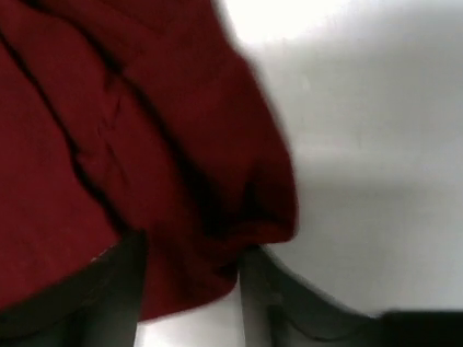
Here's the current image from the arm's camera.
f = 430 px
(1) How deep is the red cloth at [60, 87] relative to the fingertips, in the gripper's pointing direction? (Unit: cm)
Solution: Around 3.5 centimeters forward.
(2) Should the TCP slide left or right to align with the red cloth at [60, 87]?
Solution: Pretty sure it's left.
